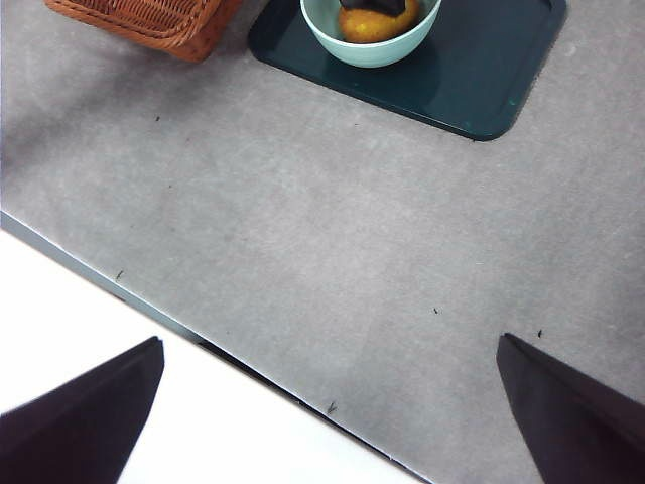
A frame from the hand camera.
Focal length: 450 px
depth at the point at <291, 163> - 16.1 in
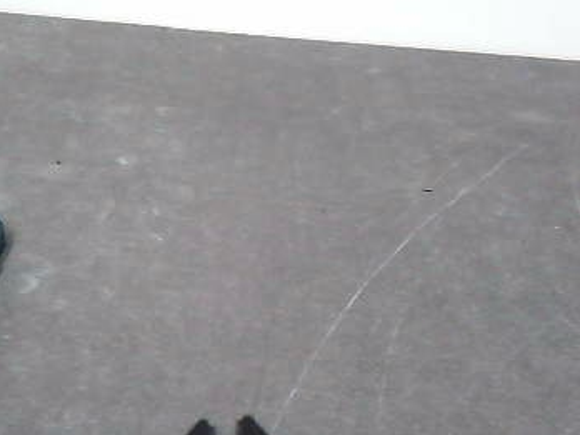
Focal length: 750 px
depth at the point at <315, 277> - 14.8 in
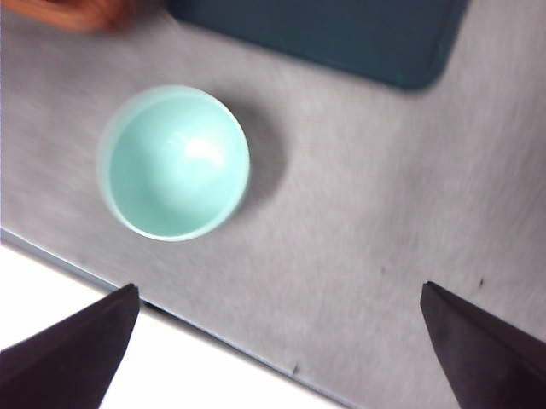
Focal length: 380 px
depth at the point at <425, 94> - 13.0 in
